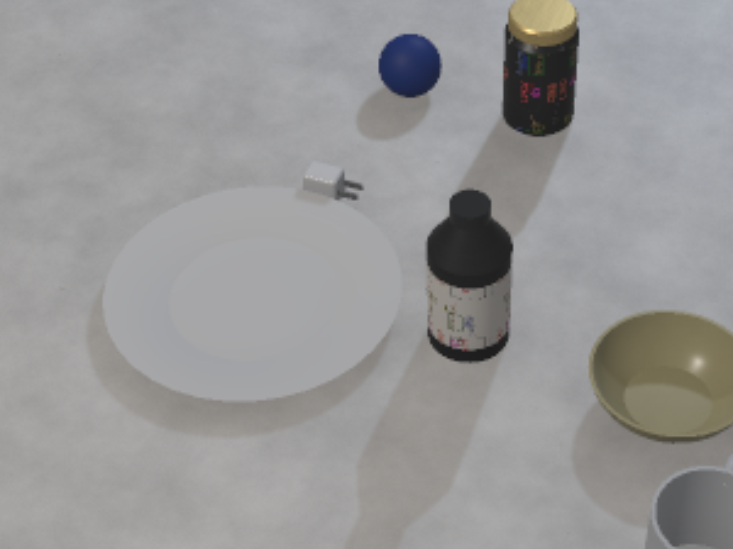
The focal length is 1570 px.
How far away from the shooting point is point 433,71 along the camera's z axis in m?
1.387

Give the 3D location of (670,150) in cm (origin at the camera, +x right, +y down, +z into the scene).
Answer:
(26.5, -10.9, 135.6)

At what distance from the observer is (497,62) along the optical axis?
1.450 m

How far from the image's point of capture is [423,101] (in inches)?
55.68

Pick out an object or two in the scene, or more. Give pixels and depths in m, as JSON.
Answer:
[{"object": "bowl", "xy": [673, 376], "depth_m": 1.170}, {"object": "jar", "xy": [541, 64], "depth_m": 1.310}, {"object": "plate", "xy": [252, 294], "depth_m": 1.248}, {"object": "charger", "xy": [328, 181], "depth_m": 1.303}]

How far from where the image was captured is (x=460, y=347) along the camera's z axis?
1.182m

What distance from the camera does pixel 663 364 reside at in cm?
117.8

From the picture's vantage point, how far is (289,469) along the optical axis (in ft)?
3.706

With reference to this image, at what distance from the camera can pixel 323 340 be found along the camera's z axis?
3.958ft

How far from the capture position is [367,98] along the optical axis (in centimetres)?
141.9

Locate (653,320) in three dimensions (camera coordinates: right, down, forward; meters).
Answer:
(0.216, 0.035, 1.176)
